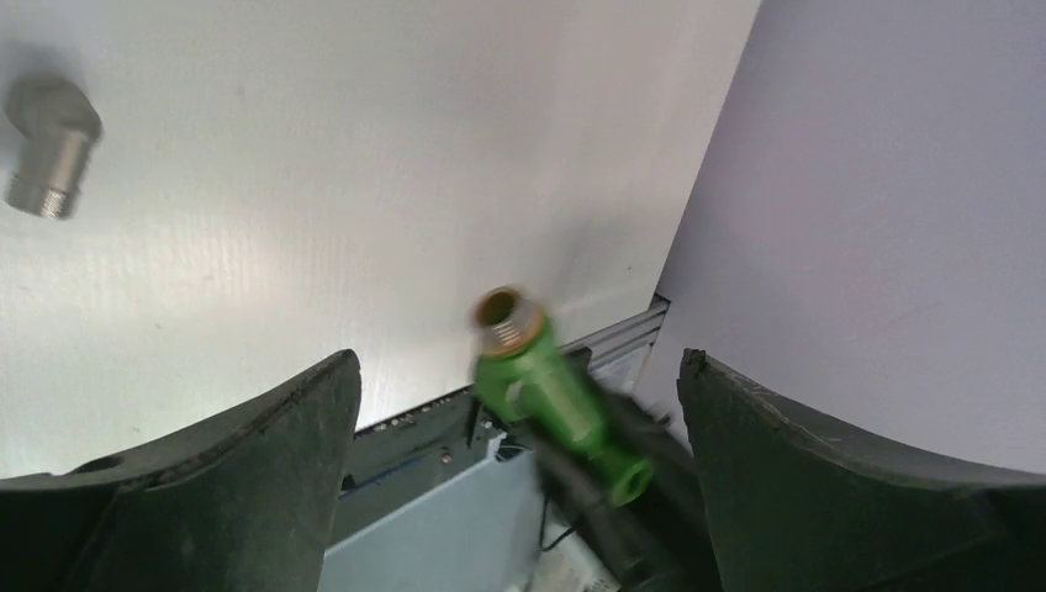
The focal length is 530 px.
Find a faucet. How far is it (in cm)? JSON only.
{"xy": [549, 395], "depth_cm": 18.7}
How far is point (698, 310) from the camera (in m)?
0.79
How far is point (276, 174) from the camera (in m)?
0.29
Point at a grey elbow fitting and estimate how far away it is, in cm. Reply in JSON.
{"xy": [52, 148], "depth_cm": 19.4}
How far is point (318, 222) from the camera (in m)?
0.32
